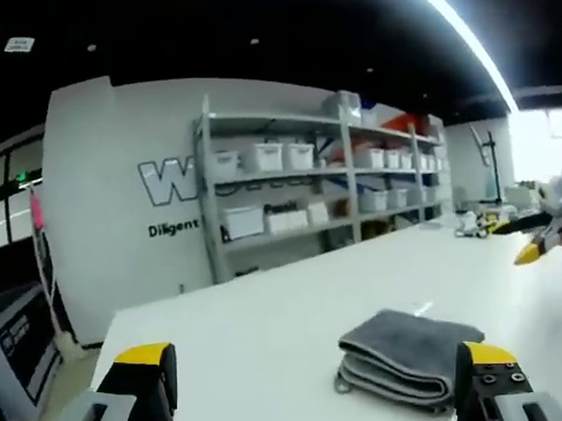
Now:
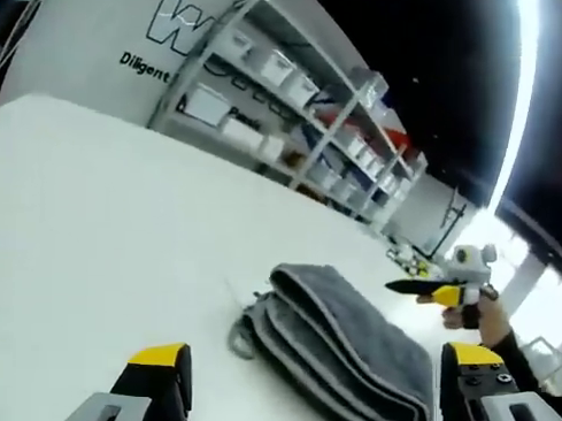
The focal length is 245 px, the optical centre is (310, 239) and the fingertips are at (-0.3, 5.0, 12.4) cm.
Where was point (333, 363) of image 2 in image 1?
[387, 374]
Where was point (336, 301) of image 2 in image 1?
[378, 339]
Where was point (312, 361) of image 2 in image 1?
[375, 379]
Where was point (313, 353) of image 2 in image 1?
[374, 374]
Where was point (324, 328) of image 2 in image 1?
[374, 358]
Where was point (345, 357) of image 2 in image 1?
[391, 368]
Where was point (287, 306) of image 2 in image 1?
[352, 356]
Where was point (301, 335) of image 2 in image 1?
[366, 368]
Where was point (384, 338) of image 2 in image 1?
[423, 339]
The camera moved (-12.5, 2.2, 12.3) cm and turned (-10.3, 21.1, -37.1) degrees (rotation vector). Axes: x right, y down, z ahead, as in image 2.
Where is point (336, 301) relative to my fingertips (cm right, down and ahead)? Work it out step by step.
In image 1: (378, 339)
Lens distortion: small
With the camera's turn undone = (378, 339) rotated by (10.3, -21.1, 37.1) degrees = (234, 285)
Disparity in x = 234 - 336 = -102 px
Pixels from centre = 234 - 310 = -76 px
Depth = (focal length · move right - pixels from centre · move ahead) / disparity = (245 · (-12.5) - (-76) · 12.3) / (-102) = (-3062.5 - (-934.8)) / (-102) = -2127.7 / (-102) = 20.9 cm
Right of the camera ≈ 2.2 cm
Down from the camera ≈ 5.5 cm
From the fingertips = (right, down, depth) - fingertips = (2.2, 5.5, 20.9) - (-0.3, 5.0, 12.4) = (2.5, 0.5, 8.5) cm
Between the fingers? no
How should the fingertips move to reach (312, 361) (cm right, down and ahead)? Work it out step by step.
In image 1: (375, 379)
Lens distortion: too large to triangulate
Estimated depth ≈ 16.1 cm
Right of the camera ≈ 0.1 cm
Down from the camera ≈ 8.8 cm
From the fingertips = (right, down, depth) - fingertips = (0.1, 8.8, 16.1) - (-0.3, 5.0, 12.4) = (0.4, 3.8, 3.7) cm
Between the fingers? no
